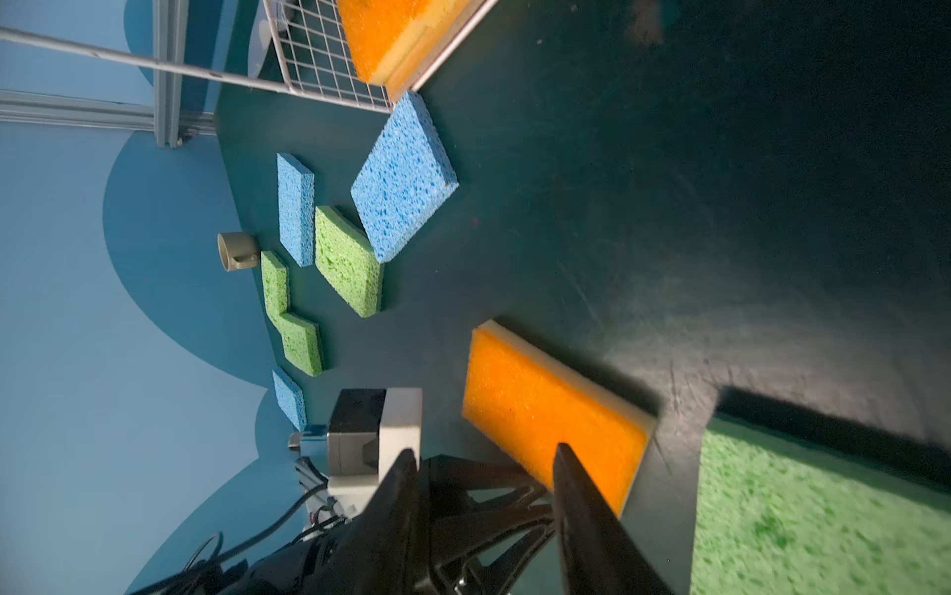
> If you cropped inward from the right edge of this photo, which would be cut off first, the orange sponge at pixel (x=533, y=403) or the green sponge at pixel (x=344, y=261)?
The orange sponge.
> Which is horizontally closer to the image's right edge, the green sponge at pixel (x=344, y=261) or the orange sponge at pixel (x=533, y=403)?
The orange sponge.
